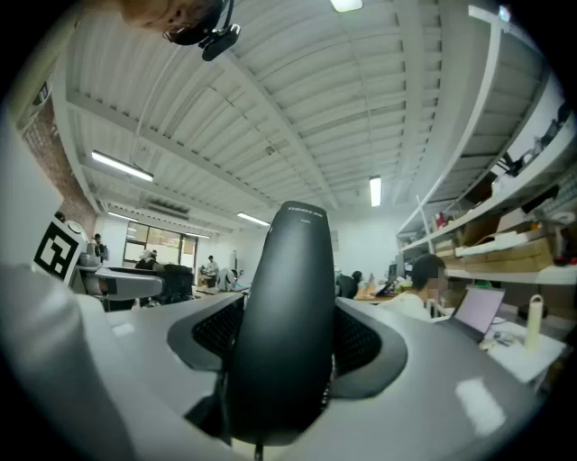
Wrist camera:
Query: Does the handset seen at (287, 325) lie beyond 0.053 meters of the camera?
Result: yes
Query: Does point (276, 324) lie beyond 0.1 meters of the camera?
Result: no
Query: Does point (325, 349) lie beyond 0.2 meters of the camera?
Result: no
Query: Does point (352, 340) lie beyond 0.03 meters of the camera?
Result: yes
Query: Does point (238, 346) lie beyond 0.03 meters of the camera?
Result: yes
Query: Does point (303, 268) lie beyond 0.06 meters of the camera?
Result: yes
